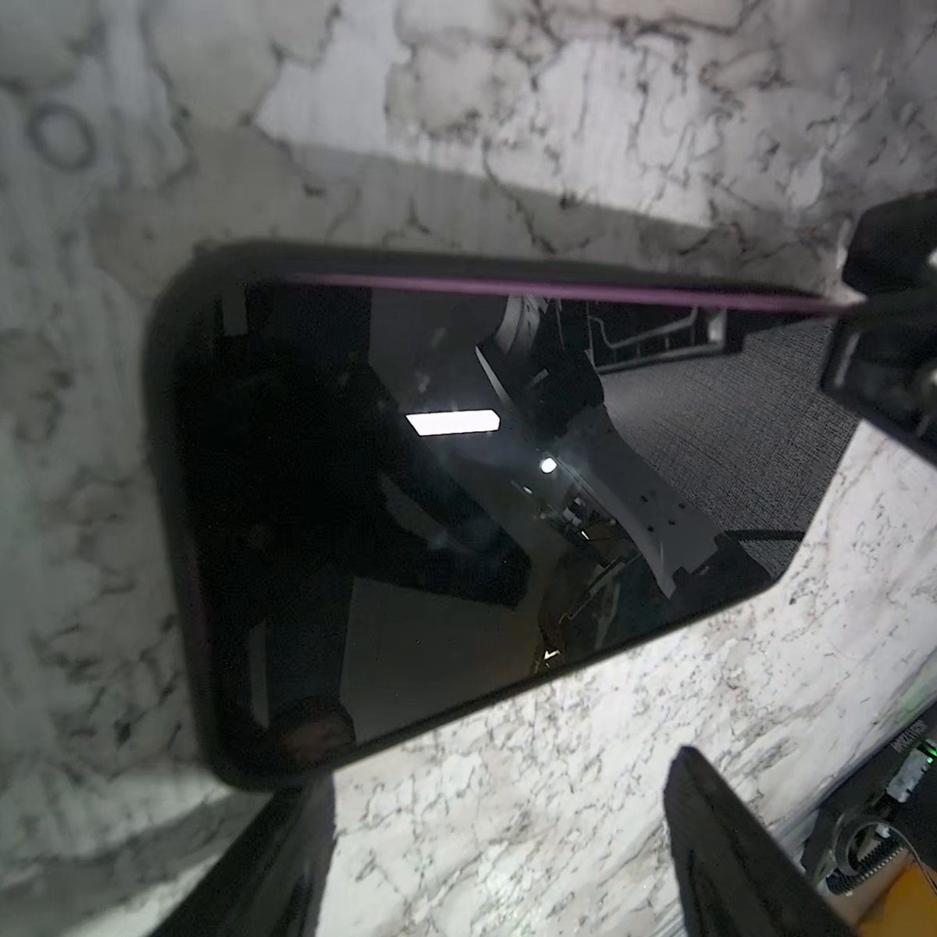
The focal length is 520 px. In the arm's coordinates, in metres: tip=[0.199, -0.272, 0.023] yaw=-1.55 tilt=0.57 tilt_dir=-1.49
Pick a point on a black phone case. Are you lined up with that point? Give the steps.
Black phone case: at (168, 501)
Spot straight below the gripper: (450, 724)
Offset right in the picture ≈ -0.037 m
Offset up in the picture ≈ 0.055 m
Picture right, in the arm's axes = (cos(yaw), sin(yaw)) = (cos(-1.55), sin(-1.55)) = (0.021, -1.000)
Picture up, in the arm's axes = (-sin(yaw), cos(yaw)) = (1.000, 0.021)
Move = offset right × picture right + offset up × picture up = -0.037 × (0.021, -1.000) + 0.055 × (1.000, 0.021) = (0.054, 0.038) m
New position = tip + move = (0.199, -0.272) + (0.054, 0.038) = (0.253, -0.234) m
Length of the move = √(0.054² + 0.038²) = 0.066 m
Lined up (within 0.02 m)? 0.066 ≥ 0.02, so no
